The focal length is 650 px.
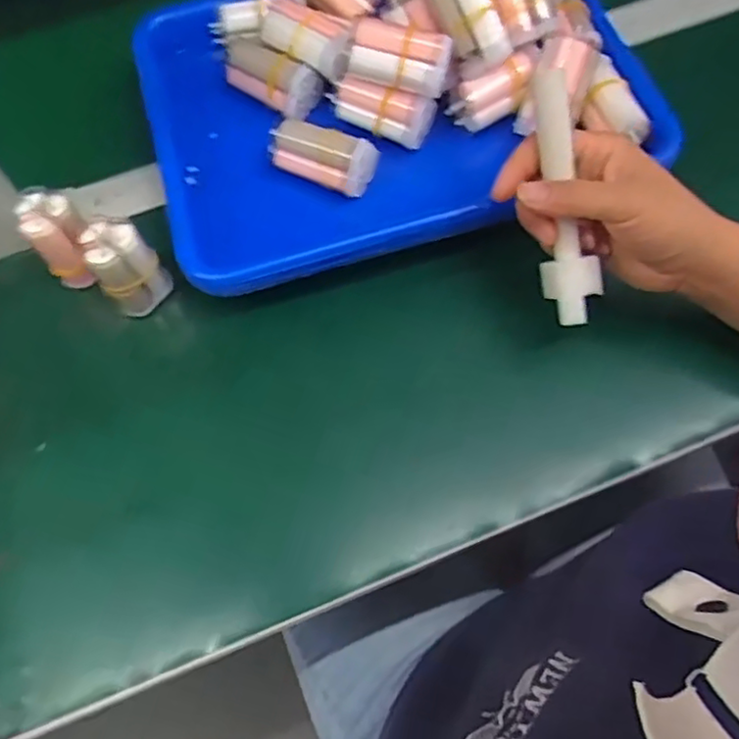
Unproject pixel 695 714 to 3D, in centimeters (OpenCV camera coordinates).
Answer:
(9.1, 9.6, 18.1)

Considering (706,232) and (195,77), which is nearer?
(706,232)

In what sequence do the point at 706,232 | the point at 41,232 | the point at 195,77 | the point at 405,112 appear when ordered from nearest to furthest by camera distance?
the point at 706,232, the point at 41,232, the point at 405,112, the point at 195,77

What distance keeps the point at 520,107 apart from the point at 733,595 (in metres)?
0.325

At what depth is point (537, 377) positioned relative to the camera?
0.517 m

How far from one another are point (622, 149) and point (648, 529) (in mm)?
200

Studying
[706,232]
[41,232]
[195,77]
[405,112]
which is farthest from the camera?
[195,77]

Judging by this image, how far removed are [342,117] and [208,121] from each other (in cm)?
9.9

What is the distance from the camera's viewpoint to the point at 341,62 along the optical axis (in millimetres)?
427

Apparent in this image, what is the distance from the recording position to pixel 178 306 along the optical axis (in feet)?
1.450

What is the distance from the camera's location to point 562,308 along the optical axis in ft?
1.180

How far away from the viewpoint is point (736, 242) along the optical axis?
1.118ft

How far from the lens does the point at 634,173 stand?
13.40 inches

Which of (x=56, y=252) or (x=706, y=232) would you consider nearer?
(x=706, y=232)

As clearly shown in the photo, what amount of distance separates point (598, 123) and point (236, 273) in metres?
0.255

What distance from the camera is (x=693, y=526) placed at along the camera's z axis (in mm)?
300

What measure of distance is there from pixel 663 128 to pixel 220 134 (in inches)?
11.77

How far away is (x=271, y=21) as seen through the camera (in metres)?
0.446

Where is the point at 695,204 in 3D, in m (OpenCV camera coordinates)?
(0.171, -0.087, 0.341)

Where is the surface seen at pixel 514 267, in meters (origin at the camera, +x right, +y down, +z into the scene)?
(0.094, -0.067, 0.422)

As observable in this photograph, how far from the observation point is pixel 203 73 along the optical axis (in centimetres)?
47.5

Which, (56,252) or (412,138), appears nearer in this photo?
(56,252)

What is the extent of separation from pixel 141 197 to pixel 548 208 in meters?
0.286
